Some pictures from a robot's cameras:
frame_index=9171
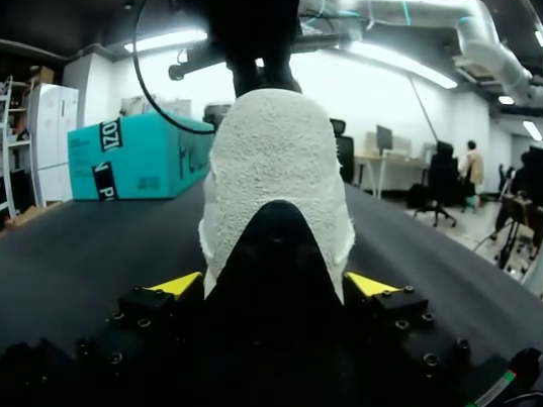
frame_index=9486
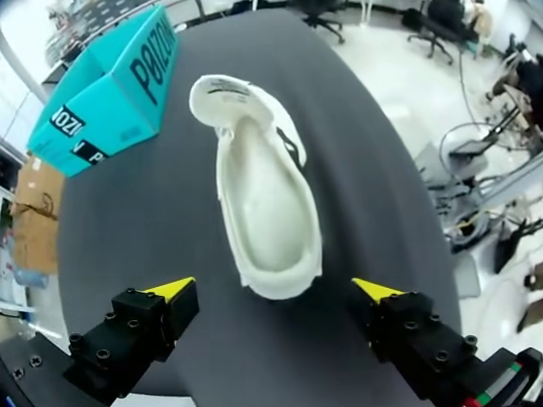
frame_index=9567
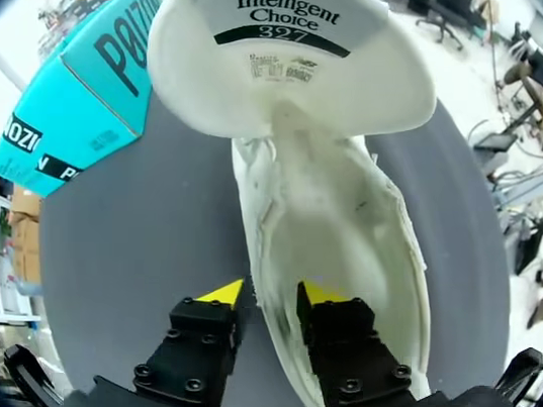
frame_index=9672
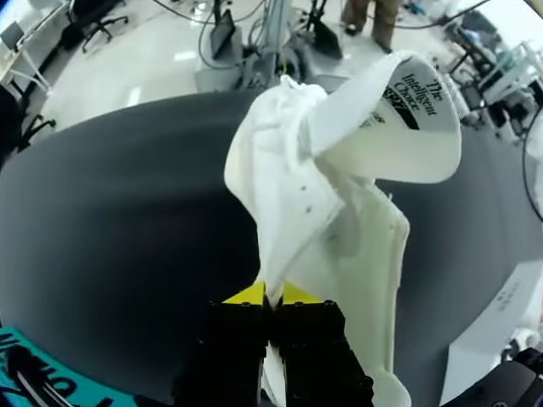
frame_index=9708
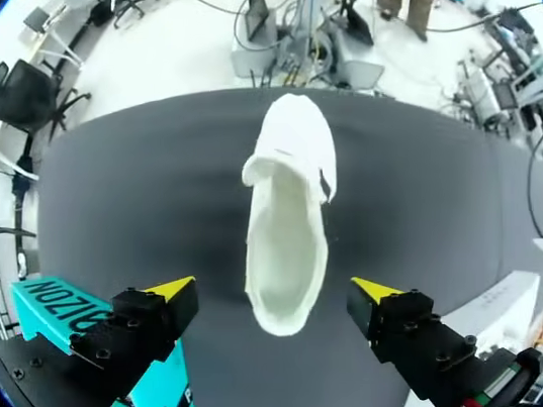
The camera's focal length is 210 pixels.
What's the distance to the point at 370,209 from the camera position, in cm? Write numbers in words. twenty-nine centimetres
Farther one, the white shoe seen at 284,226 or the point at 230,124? the point at 230,124
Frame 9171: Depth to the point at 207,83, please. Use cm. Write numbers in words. two hundred sixty-nine centimetres
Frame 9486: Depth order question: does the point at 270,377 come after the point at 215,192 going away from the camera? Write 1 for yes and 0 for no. 0
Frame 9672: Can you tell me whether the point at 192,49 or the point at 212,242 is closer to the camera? the point at 212,242
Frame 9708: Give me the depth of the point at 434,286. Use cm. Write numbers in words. twenty-seven centimetres
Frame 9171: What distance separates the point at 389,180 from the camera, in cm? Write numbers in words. three hundred thirty-one centimetres
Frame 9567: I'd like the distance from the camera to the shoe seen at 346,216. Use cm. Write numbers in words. fifteen centimetres
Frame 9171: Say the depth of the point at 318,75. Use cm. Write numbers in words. two hundred seventy-nine centimetres
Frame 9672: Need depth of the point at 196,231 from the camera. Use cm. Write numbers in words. twenty centimetres
